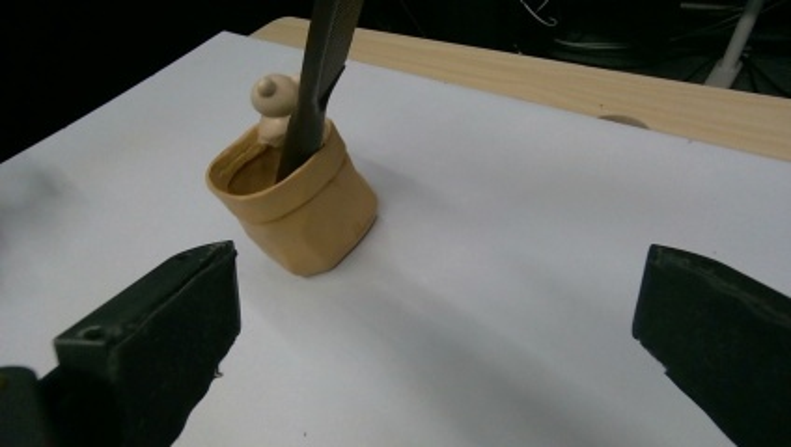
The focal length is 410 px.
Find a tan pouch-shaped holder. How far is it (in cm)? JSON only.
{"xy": [306, 216], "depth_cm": 22.5}
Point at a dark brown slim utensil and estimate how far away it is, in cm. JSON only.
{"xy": [312, 112], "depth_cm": 18.4}
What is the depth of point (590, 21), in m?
1.604
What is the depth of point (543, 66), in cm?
39.5
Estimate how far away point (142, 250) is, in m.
0.316
